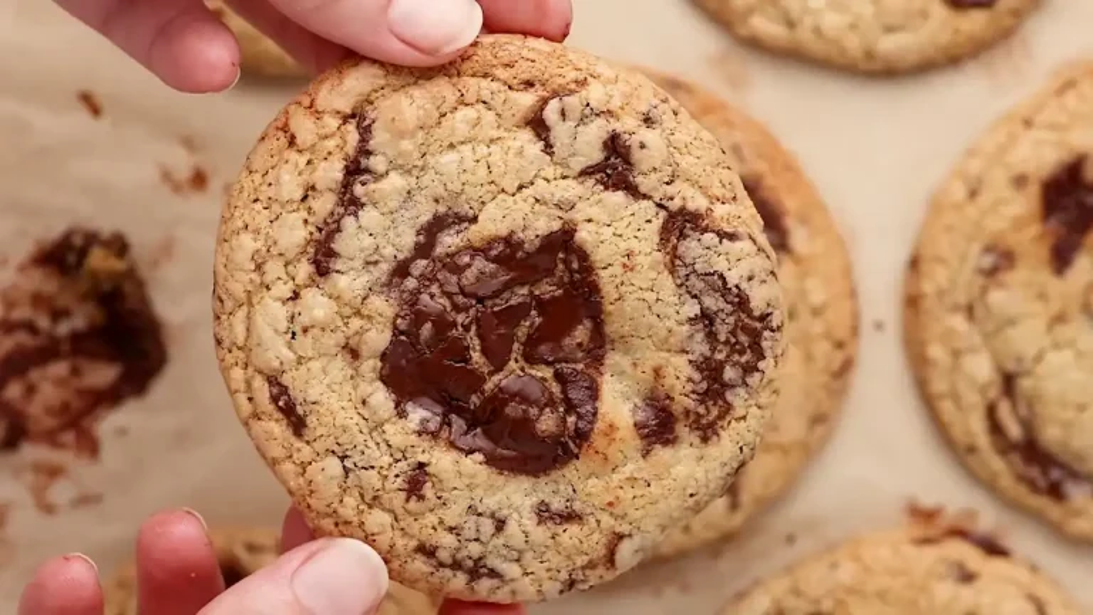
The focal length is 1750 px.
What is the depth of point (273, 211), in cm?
29.8
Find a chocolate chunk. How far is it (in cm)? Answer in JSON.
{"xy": [503, 330], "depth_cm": 29.9}
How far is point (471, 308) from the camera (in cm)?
29.7
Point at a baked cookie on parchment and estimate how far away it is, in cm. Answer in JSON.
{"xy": [497, 318], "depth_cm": 29.8}
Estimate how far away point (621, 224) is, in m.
0.298
